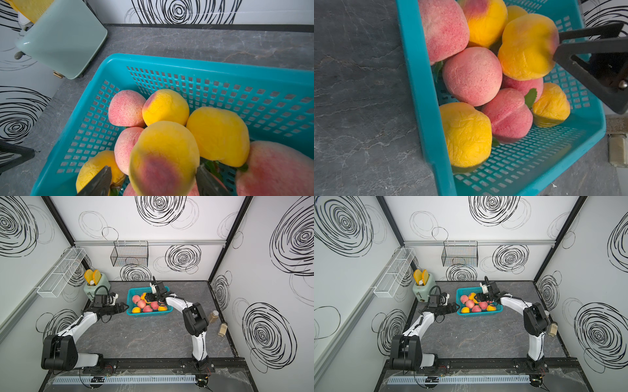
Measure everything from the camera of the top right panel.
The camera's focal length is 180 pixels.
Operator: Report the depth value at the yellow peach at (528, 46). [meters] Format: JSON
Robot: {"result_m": 0.217}
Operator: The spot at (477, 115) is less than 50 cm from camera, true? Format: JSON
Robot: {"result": true}
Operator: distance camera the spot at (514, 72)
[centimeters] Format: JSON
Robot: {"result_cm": 23.6}
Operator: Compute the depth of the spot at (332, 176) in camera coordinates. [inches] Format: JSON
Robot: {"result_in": 6.3}
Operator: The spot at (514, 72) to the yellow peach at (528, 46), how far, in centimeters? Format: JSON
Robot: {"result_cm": 3.3}
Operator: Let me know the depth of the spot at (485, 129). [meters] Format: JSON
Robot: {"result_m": 0.191}
